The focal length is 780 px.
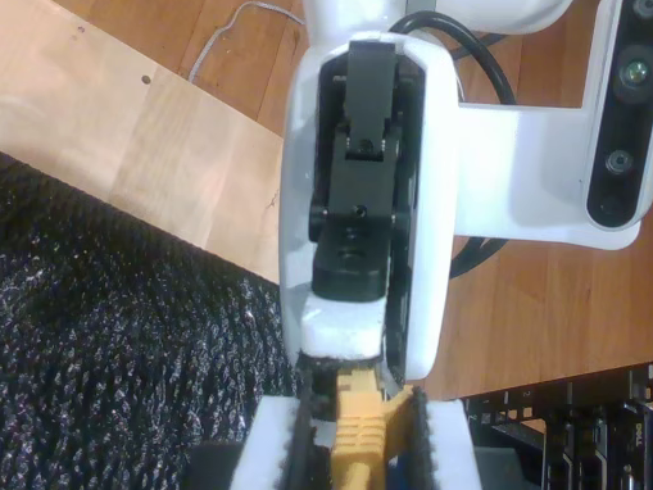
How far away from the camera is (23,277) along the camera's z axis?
469mm

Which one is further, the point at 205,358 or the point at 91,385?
the point at 205,358

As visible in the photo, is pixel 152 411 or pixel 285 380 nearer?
pixel 152 411

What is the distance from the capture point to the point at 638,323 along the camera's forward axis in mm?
2695

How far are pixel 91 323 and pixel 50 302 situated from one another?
0.03 metres

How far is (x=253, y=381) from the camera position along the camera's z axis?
54.5 centimetres

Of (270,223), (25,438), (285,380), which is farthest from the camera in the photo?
(270,223)

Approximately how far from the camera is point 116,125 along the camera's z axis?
25.69 inches

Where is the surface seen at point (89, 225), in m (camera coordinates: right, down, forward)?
(-0.149, -0.012, 0.502)

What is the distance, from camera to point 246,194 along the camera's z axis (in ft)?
2.33

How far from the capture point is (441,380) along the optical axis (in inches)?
79.99

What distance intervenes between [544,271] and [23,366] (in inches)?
84.45

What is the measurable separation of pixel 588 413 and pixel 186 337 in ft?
0.94

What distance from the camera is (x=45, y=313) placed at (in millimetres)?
471

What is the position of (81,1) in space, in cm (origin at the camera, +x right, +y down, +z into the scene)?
(-54.2, -54.0, 178.0)

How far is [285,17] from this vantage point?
6.927 ft

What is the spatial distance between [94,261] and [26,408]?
0.10 metres

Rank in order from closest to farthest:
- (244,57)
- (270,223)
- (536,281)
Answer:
(270,223)
(244,57)
(536,281)

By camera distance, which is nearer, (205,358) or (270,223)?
(205,358)

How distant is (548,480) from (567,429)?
0.129 ft

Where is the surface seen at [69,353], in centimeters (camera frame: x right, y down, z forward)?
(-15.2, 6.4, 47.5)

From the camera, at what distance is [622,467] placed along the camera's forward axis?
20.29 inches

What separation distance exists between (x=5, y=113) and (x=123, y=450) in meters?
0.45
